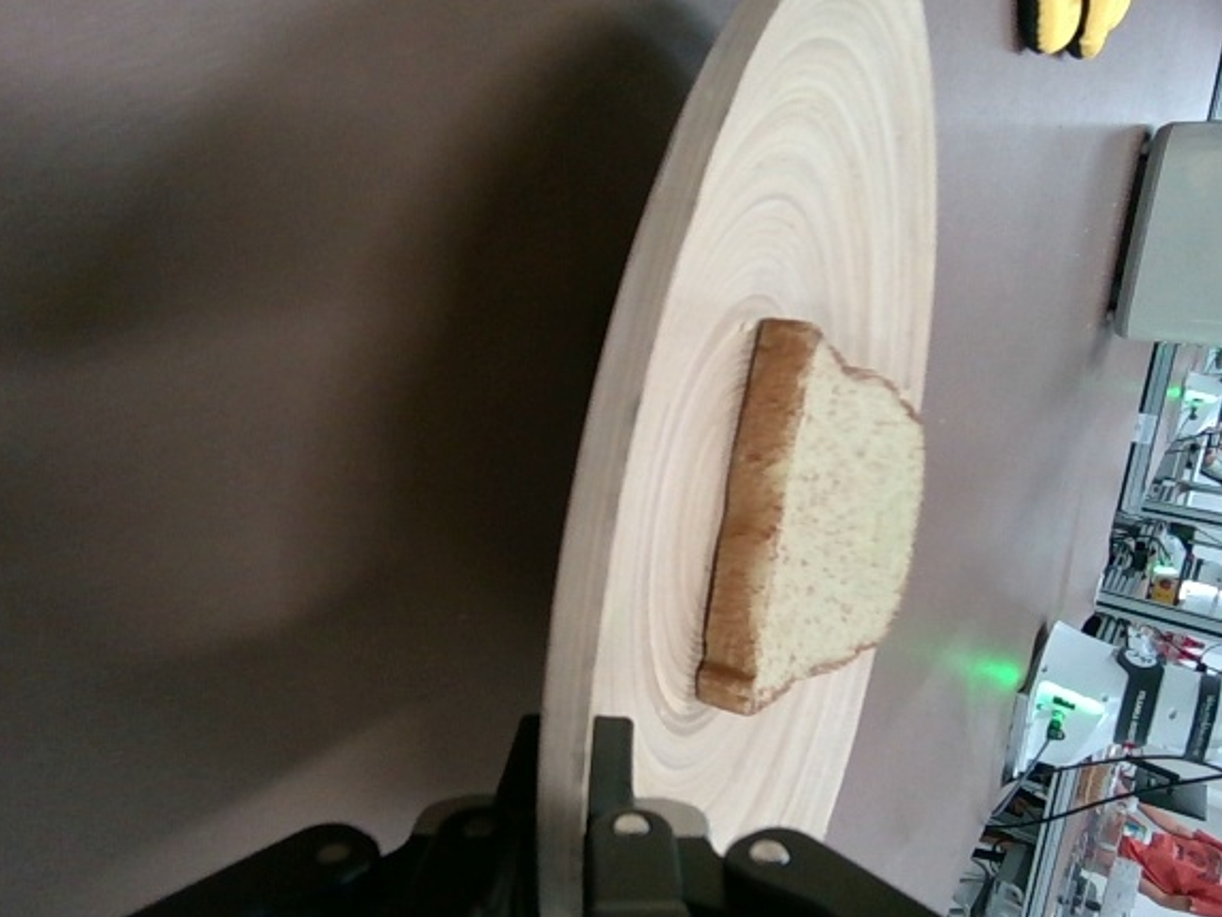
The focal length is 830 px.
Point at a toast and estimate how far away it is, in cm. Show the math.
Location: (822, 519)
Edge pixels: (787, 688), (846, 365)
Apparent span = √((846 - 787)² + (688 - 365)²) = 328 px
Actual span ≈ 9.9 cm
Distance = focal length · actual span / apparent span = 830 · 9.9 / 328 = 25.1 cm
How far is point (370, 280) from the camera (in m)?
0.165
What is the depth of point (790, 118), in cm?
20.1
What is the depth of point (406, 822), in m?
0.206
